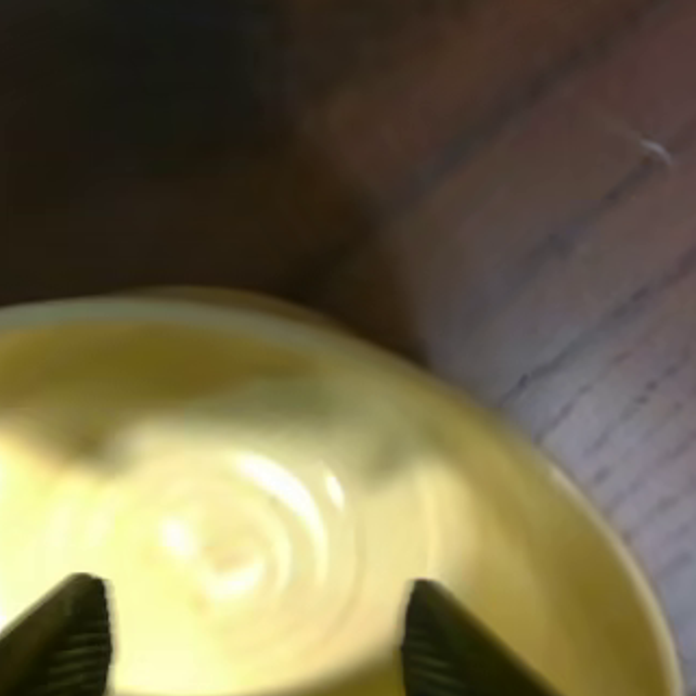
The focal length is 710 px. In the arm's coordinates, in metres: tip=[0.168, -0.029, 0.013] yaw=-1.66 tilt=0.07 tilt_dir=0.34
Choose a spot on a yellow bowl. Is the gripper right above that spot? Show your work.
Yellow bowl: pixel (163, 443)
Spot straight below the gripper: (252, 527)
Offset right in the picture ≈ -0.014 m
Offset up in the picture ≈ 0.016 m
Picture right, in the arm's axes = (cos(yaw), sin(yaw)) = (cos(-1.66), sin(-1.66)) = (-0.089, -0.996)
Picture up, in the arm's axes = (-sin(yaw), cos(yaw)) = (0.996, -0.089)
Move = offset right · picture right + offset up · picture up = -0.014 · (-0.089, -0.996) + 0.016 · (0.996, -0.089) = (0.017, 0.013) m
Goal = tip + move = (0.168, -0.029) + (0.017, 0.013) = (0.185, -0.016) m
Length of the move = √(0.017² + 0.013²) = 0.021 m
Lined up (within 0.02 m)? 0.021 ≥ 0.02, so no
